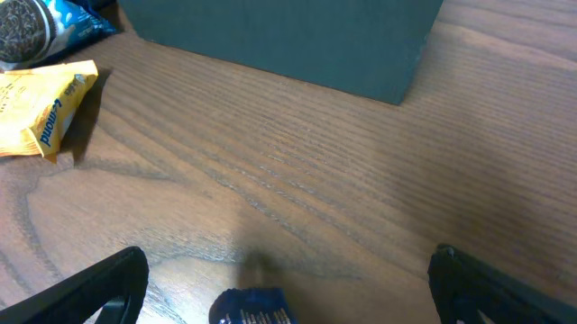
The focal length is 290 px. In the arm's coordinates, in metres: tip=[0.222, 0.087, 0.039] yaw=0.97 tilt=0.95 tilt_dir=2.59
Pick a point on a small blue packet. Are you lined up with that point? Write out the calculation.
Small blue packet: at (255, 305)
Going straight down, the gripper lands at: (293, 286)
Error right in the picture ≈ -0.014 m
Error up in the picture ≈ -0.010 m
Picture right, in the arm's axes = (cos(yaw), sin(yaw)) = (cos(0.97), sin(0.97)) = (0.565, 0.825)
Picture up, in the arm's axes = (-sin(yaw), cos(yaw)) = (-0.825, 0.565)
Move = error right × picture right + error up × picture up = -0.014 × (0.565, 0.825) + (-0.010) × (-0.825, 0.565) = (0.000, -0.017) m
New position = tip + move = (0.222, 0.087) + (0.000, -0.017) = (0.222, 0.070) m
Distance to move = √(0.000² + (-0.017)²) = 0.017 m
Lined up (within 0.02 m)? 0.017 < 0.02, so yes
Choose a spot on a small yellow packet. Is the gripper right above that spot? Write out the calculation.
Small yellow packet: at (42, 91)
Going straight down, the gripper lands at: (293, 286)
Error right in the picture ≈ -0.150 m
Error up in the picture ≈ 0.106 m
Picture right, in the arm's axes = (cos(yaw), sin(yaw)) = (cos(0.97), sin(0.97)) = (0.565, 0.825)
Picture up, in the arm's axes = (-sin(yaw), cos(yaw)) = (-0.825, 0.565)
Move = error right × picture right + error up × picture up = -0.150 × (0.565, 0.825) + 0.106 × (-0.825, 0.565) = (-0.172, -0.064) m
New position = tip + move = (0.222, 0.087) + (-0.172, -0.064) = (0.050, 0.023) m
Distance to move = √((-0.172)² + (-0.064)²) = 0.184 m
Lined up (within 0.02 m)? 0.184 ≥ 0.02, so no
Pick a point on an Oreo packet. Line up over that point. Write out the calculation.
Oreo packet: at (47, 26)
Going straight down, the gripper lands at: (293, 286)
Error right in the picture ≈ -0.168 m
Error up in the picture ≈ 0.162 m
Picture right, in the arm's axes = (cos(yaw), sin(yaw)) = (cos(0.97), sin(0.97)) = (0.565, 0.825)
Picture up, in the arm's axes = (-sin(yaw), cos(yaw)) = (-0.825, 0.565)
Move = error right × picture right + error up × picture up = -0.168 × (0.565, 0.825) + 0.162 × (-0.825, 0.565) = (-0.229, -0.047) m
New position = tip + move = (0.222, 0.087) + (-0.229, -0.047) = (-0.007, 0.040) m
Distance to move = √((-0.229)² + (-0.047)²) = 0.234 m
Lined up before the move (within 0.02 m)? 0.234 ≥ 0.02, so no
